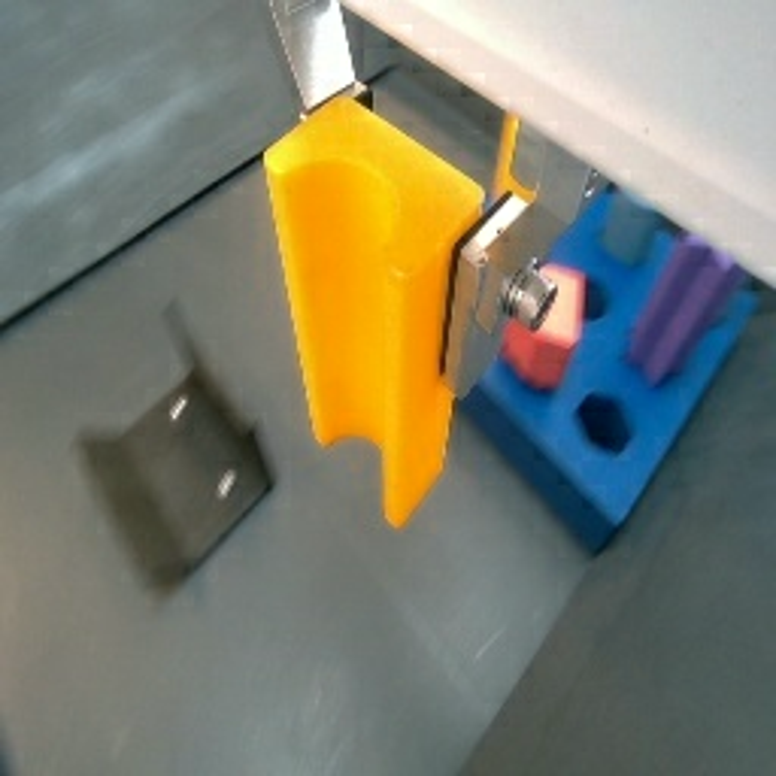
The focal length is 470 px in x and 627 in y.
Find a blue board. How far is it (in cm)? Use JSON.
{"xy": [574, 462], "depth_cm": 34.7}
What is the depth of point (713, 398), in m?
0.41
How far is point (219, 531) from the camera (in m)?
0.37
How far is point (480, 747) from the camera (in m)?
0.30
